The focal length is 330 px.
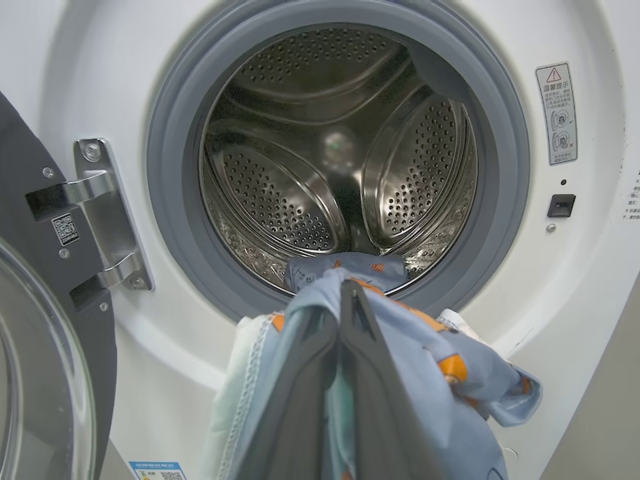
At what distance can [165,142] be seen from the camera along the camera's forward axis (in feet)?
0.841

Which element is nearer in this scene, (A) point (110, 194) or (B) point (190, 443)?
(A) point (110, 194)

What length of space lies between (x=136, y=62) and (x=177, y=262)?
0.162 m

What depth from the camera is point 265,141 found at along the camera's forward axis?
0.566 metres

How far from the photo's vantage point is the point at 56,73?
0.228 meters

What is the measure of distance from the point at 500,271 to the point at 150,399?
0.383 m

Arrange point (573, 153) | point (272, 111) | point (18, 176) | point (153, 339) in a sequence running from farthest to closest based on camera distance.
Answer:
point (272, 111), point (153, 339), point (573, 153), point (18, 176)

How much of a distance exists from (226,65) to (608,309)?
411 millimetres

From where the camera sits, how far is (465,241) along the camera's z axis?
321 mm

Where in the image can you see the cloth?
[442,373]

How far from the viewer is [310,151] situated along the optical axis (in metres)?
0.567

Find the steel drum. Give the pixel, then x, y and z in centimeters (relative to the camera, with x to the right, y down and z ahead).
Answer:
(336,166), at (2.9, -12.9, 57.6)

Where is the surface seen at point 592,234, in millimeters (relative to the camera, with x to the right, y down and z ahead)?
(246, -5, 274)

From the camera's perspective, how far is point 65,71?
23.1cm

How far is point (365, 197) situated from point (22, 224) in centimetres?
47.5

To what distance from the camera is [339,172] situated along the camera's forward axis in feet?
1.903

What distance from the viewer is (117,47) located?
0.746 ft

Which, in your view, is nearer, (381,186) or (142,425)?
(142,425)

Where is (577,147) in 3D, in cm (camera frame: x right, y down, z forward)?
(21.3, -7.7, 25.1)
